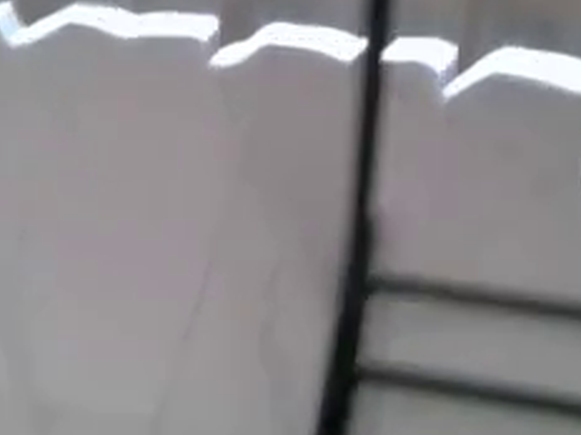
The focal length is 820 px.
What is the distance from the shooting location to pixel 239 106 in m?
1.34

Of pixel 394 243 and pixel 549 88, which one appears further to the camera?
pixel 549 88

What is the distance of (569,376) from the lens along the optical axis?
97.2 centimetres

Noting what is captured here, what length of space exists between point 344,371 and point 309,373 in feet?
0.17

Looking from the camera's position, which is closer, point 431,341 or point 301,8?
point 431,341

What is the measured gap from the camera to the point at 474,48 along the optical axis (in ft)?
4.62

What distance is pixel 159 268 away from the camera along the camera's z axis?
3.493 feet

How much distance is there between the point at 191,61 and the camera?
4.705 feet

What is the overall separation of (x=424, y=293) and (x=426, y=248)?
0.09 meters

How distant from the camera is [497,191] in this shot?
1208 mm

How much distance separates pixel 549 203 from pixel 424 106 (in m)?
0.27

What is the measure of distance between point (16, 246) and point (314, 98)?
0.55 metres

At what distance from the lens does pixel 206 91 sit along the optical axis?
136.9cm

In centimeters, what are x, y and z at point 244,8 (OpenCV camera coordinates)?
(-8.2, -37.4, 143.7)

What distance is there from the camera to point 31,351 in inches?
37.69

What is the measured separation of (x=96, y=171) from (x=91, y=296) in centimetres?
24.6

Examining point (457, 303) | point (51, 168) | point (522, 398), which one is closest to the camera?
point (522, 398)

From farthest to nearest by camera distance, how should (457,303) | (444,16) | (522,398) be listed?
1. (444,16)
2. (457,303)
3. (522,398)

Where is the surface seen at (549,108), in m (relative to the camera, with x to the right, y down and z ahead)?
(0.421, -0.180, 1.363)

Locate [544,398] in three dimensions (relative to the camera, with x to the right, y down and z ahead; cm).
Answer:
(27.5, 19.7, 93.7)

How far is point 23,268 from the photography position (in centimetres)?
105.2

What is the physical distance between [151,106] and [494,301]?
628 mm

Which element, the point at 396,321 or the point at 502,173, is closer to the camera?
the point at 396,321
